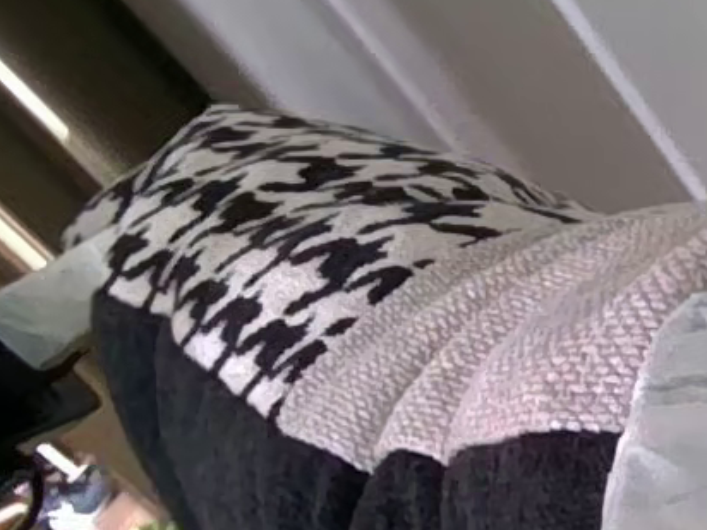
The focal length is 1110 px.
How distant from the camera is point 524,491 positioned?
0.144 meters

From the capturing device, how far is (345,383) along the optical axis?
199mm

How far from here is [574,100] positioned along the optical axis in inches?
29.67

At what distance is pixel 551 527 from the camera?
137 millimetres

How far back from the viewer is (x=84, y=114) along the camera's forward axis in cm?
92.1

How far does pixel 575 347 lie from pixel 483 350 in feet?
0.093

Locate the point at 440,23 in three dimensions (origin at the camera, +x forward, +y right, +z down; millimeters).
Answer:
(718, 58, -149)

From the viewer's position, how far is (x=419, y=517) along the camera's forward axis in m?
0.171

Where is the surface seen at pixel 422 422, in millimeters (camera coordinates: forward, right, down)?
(177, 11, 25)

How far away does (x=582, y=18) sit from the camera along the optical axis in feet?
2.435

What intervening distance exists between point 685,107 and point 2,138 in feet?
1.542

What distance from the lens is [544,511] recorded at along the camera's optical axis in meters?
0.139

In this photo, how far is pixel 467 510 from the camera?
0.156m

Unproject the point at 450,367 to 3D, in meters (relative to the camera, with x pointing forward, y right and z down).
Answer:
(0.178, 0.016, 0.016)

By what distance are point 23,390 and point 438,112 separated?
42.8 centimetres
